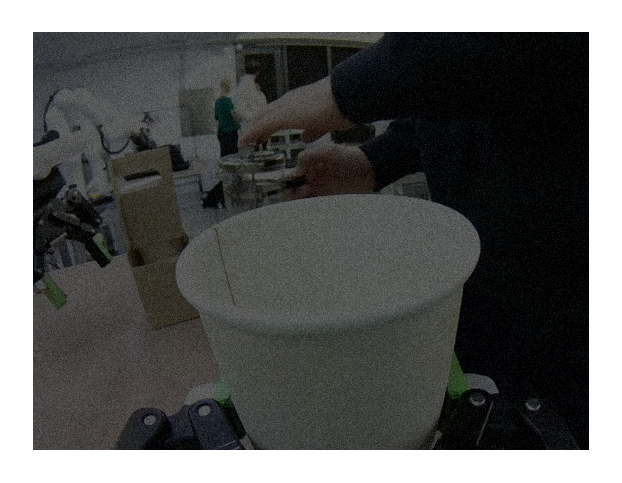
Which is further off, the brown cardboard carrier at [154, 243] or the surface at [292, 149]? the surface at [292, 149]
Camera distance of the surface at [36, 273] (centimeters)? 31.1 centimetres
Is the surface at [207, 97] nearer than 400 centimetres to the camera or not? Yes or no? no
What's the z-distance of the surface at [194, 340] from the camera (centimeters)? 42.9 centimetres
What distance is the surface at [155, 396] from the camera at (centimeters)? 33.0 centimetres
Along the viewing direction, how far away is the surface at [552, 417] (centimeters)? 7.4 centimetres
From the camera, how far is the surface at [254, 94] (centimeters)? 378.2 centimetres
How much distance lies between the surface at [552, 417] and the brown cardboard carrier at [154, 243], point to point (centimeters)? 54.4 centimetres
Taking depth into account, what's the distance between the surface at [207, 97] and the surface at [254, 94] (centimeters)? 220.2 centimetres
